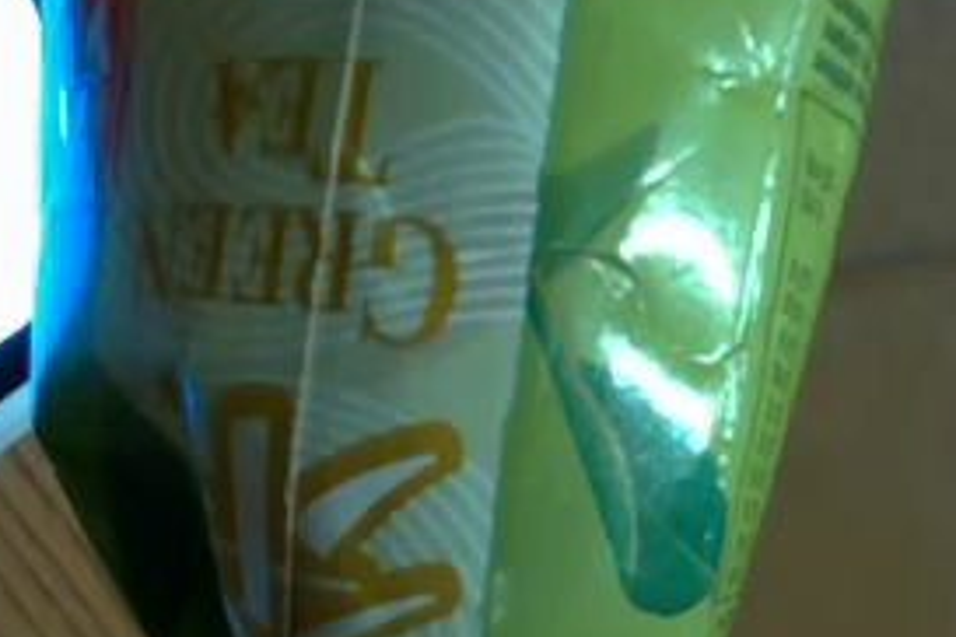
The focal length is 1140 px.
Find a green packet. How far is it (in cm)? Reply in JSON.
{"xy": [463, 68], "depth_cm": 5.8}
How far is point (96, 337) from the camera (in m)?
0.067
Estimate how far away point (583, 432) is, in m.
0.061
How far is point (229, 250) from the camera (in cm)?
6.1
